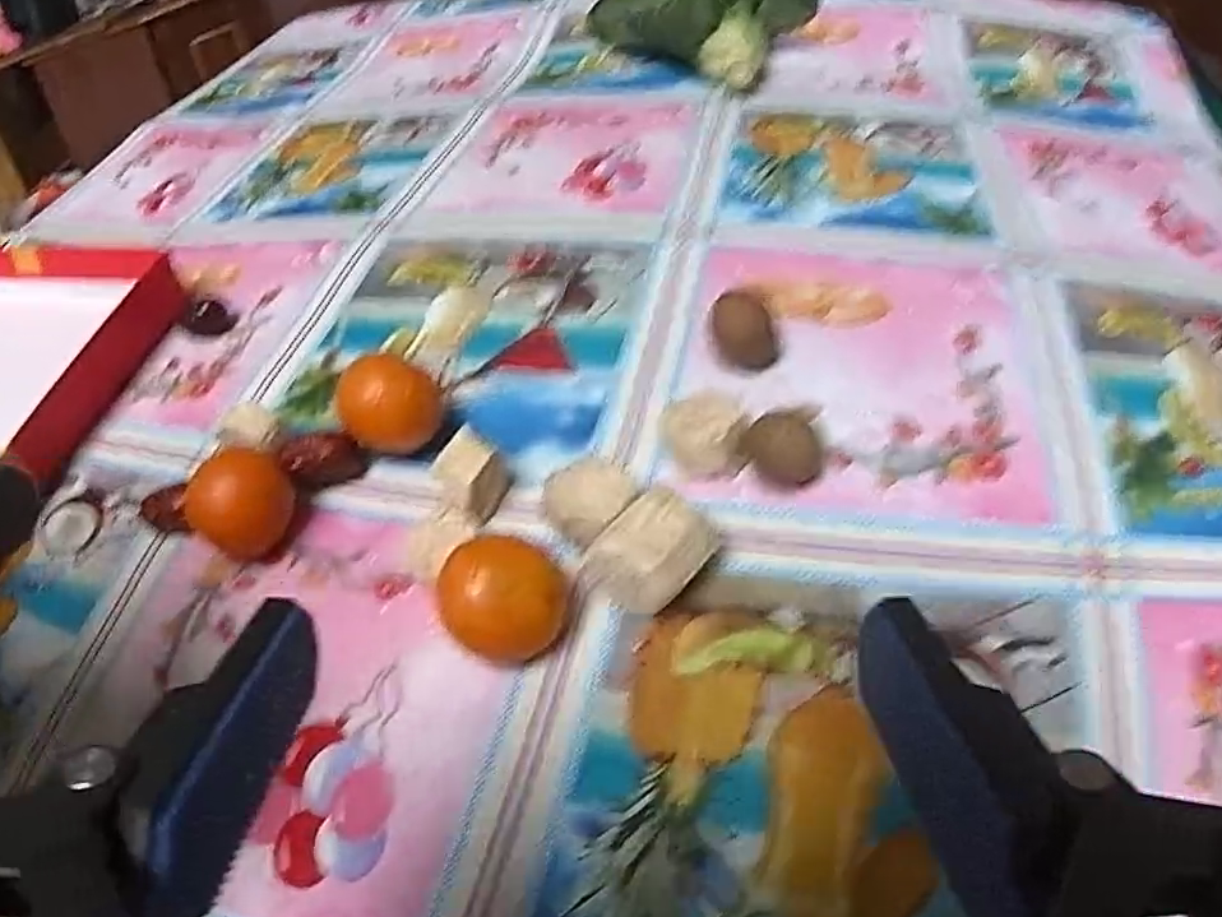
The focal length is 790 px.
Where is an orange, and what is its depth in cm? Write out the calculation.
Pixel: (503, 600)
Edge pixels: (436, 598), (568, 598)
Apparent span = 568 - 436 = 132 px
Actual span ≈ 3.2 cm
Distance from the camera = focal length · actual span / apparent span = 790 · 3.2 / 132 = 19.2 cm
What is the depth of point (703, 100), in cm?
42.7
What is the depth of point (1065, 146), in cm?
35.6
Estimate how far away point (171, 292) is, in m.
0.325
